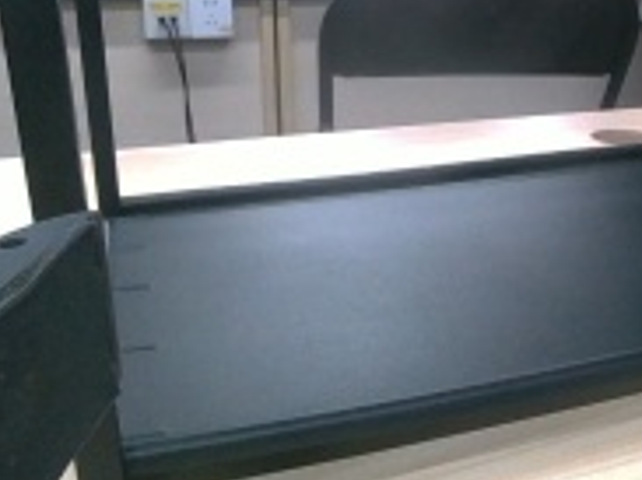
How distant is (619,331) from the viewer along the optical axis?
0.32 m

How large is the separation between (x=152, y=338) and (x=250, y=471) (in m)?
0.09

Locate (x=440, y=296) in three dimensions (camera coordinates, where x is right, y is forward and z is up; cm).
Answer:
(5.6, 35.6, -2.6)

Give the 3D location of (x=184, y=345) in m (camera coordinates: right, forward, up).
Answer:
(-0.054, 0.320, -0.042)

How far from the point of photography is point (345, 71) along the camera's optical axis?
3.597 feet

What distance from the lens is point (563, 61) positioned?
1.08m

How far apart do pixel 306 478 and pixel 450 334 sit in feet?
0.30

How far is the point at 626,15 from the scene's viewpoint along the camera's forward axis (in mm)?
1026

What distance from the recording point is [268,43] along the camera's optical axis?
1579mm

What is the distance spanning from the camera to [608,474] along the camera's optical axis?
0.26 m

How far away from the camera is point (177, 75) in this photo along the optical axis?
61.31 inches

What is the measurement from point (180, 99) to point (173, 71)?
0.193 ft

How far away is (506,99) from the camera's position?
1.80 meters

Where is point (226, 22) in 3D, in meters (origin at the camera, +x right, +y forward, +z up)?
(-0.188, 1.542, 0.441)

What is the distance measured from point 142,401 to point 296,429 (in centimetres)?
5.9

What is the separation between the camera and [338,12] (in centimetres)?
103.2

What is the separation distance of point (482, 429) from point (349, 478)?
0.06 metres
